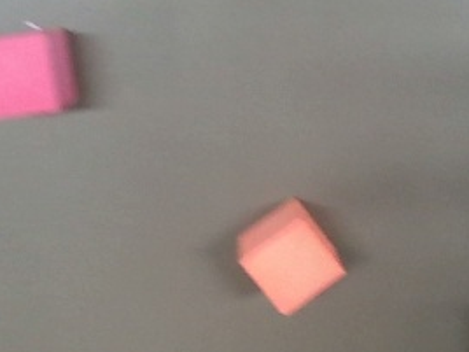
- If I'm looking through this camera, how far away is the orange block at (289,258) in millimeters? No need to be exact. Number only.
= 553
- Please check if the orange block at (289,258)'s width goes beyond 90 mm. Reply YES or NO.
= NO
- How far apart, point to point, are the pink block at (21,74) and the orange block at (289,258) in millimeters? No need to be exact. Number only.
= 252
